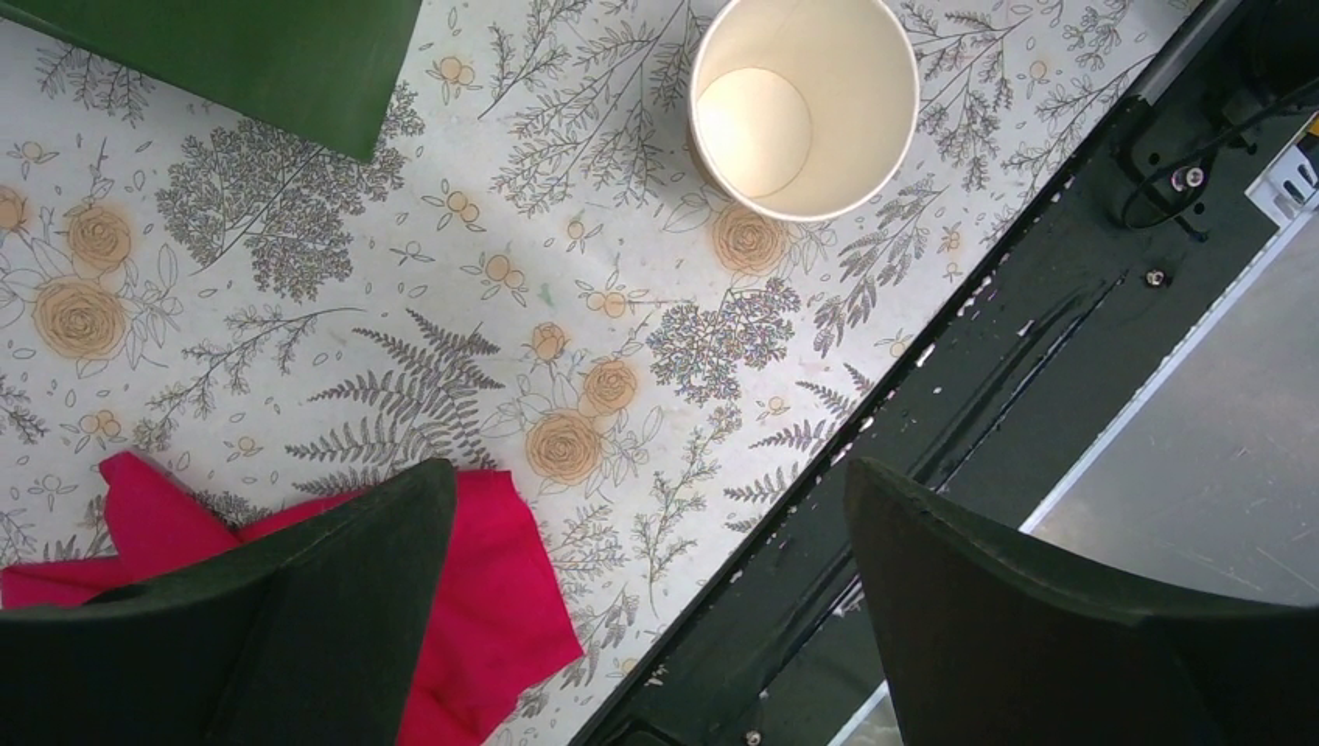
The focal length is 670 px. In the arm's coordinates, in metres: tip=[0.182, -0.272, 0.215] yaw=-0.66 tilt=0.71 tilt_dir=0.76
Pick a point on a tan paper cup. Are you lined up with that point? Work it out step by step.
Tan paper cup: at (803, 104)
Going straight down, the gripper lands at: (607, 347)
Error right in the image ≈ 0.096 m
Error up in the image ≈ 0.120 m
Image right, in the arm's axes = (cos(yaw), sin(yaw)) = (cos(-0.66), sin(-0.66)) = (0.790, -0.613)
Image up, in the arm's axes = (-sin(yaw), cos(yaw)) = (0.613, 0.790)
Move = error right · image right + error up · image up = 0.096 · (0.790, -0.613) + 0.120 · (0.613, 0.790) = (0.149, 0.036) m
New position = tip + move = (0.182, -0.272) + (0.149, 0.036) = (0.331, -0.236) m
Distance to move = √(0.149² + 0.036²) = 0.153 m
Lined up (within 0.02 m)? 0.153 ≥ 0.02, so no
